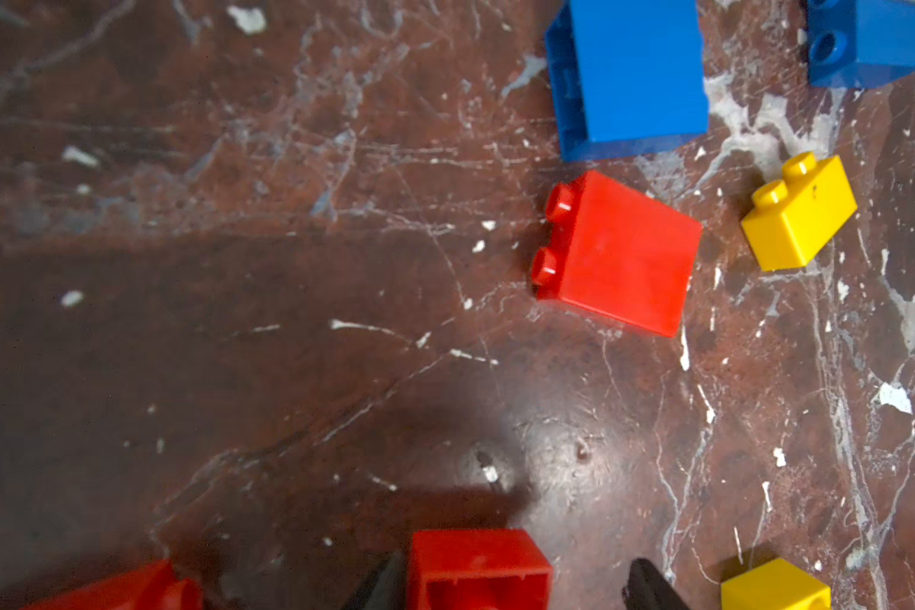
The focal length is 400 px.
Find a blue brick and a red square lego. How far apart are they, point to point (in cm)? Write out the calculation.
Blue brick: pixel (622, 48), depth ≈ 9.9 cm
Red square lego: pixel (614, 265), depth ≈ 10.4 cm
Gap in the image plane ≈ 4.9 cm
Depth gap = 10.4 - 9.9 = 0.5 cm
Total distance = √(gap in the image plane² + depth gap²) = √(4.9² + 0.5²) = 4.9 cm
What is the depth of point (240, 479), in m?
0.093
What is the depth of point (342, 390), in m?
0.099
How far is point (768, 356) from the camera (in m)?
0.149
